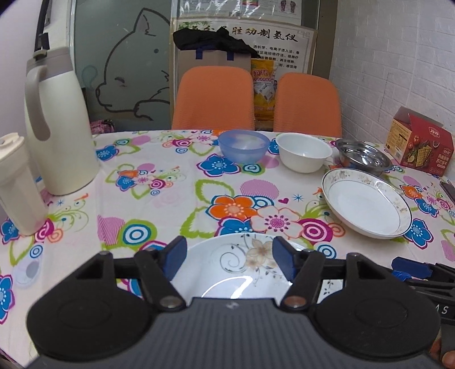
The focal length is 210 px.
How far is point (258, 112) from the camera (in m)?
1.24
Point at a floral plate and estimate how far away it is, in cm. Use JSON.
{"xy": [234, 265], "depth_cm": 20.9}
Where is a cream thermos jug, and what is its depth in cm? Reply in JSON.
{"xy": [59, 135], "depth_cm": 23.9}
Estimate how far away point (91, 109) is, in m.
1.30
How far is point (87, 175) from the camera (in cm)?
31.7
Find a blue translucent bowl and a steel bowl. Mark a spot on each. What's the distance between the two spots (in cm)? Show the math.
Blue translucent bowl: at (248, 142), depth ~ 43.5 cm
Steel bowl: at (359, 155), depth ~ 43.1 cm
Gap in the image plane ~ 26.2 cm
Depth gap = 43.5 - 43.1 = 0.4 cm
Distance = sqrt(gap in the image plane**2 + depth gap**2) = sqrt(26.2**2 + 0.4**2) = 26.2 cm
